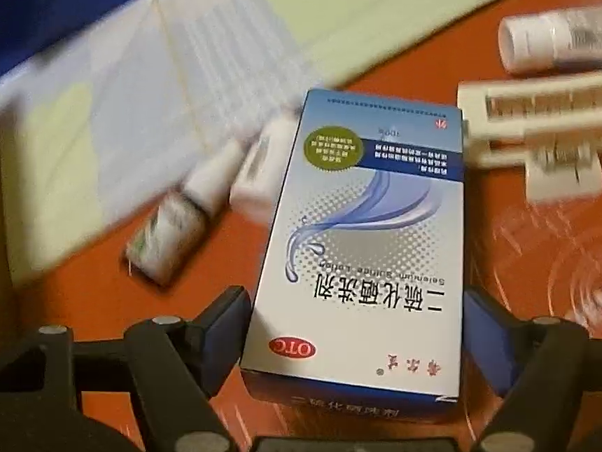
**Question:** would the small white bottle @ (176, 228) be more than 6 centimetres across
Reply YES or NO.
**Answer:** NO

